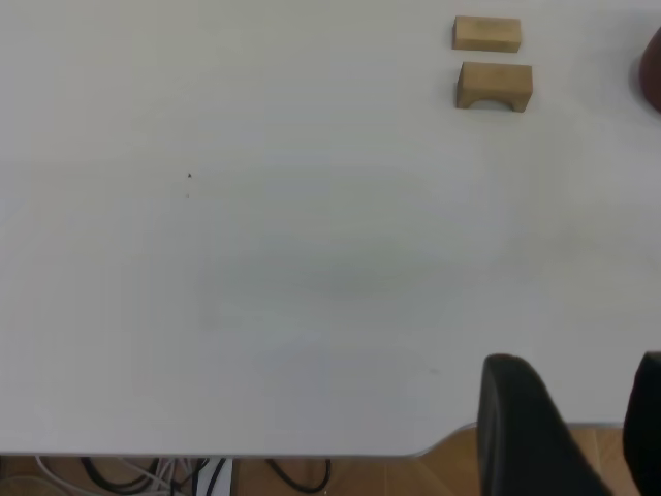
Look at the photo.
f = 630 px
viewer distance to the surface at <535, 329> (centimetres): 50.3
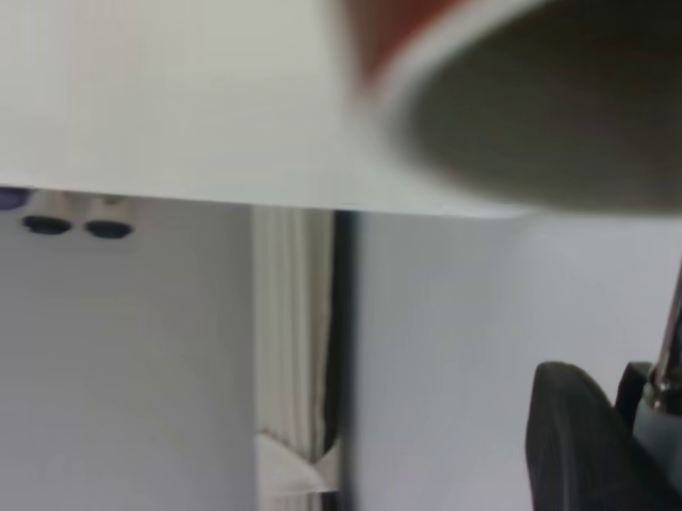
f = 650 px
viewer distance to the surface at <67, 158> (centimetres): 45.0
